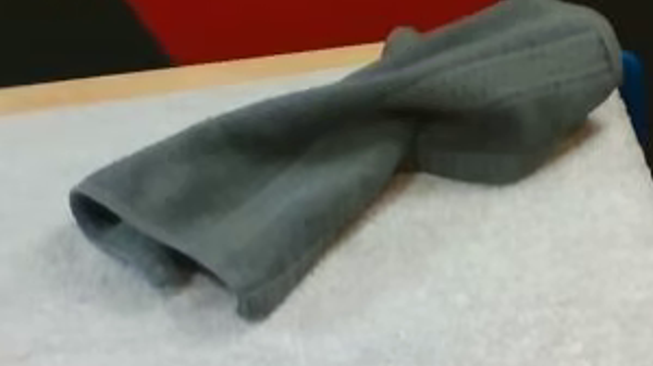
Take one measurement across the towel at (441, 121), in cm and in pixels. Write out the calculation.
Physical span ≈ 28.6 cm
Edges: (133, 266), (614, 40)
Span in the image = √((614 − 133)² + (266 − 40)²) = 531 px
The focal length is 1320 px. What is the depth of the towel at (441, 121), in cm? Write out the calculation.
Depth = focal length × physical span ÷ span in the image = 1320 × 28.6 ÷ 531 = 71.1 cm
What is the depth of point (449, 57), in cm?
71.3
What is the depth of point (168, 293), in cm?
66.1
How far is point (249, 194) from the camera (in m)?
0.68
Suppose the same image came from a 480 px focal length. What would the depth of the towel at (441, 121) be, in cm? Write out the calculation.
Depth = focal length × physical span ÷ span in the image = 480 × 28.6 ÷ 531 = 25.9 cm
